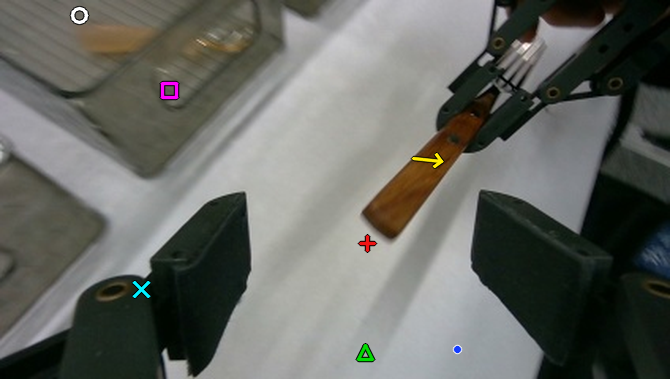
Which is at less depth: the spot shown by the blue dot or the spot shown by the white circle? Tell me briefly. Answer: The spot shown by the blue dot is closer to the camera.
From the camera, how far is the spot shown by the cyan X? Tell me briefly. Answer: 6.4 cm.
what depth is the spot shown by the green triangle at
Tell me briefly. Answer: Around 17.6 cm.
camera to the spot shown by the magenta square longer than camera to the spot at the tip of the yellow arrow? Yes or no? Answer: yes
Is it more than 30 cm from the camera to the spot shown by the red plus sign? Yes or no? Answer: no
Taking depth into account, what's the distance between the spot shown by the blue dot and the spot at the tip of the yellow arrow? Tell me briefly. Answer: 10.4 cm
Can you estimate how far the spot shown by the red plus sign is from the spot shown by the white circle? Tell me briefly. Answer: It's about 28.6 cm.
